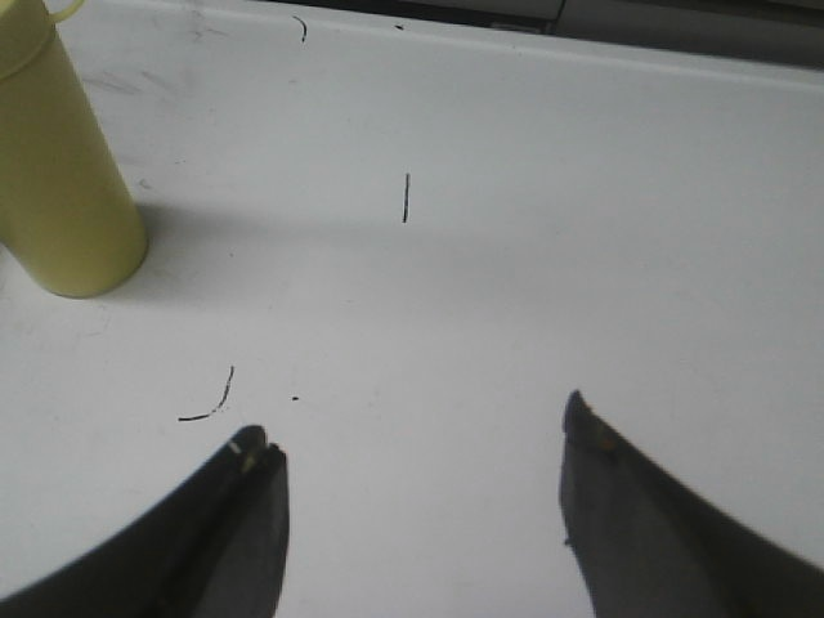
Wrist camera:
(1) Would you say the bottle is less than 0.45 metres from the gripper's fingertips? Answer in JSON.
Solution: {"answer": true}
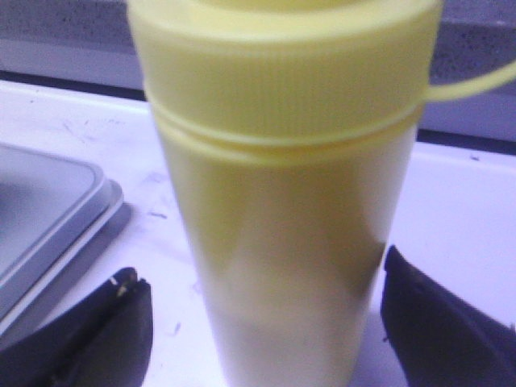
(2) Would you say the scale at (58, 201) is less than 0.3 metres from the gripper's fingertips? Answer in JSON.
Solution: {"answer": true}
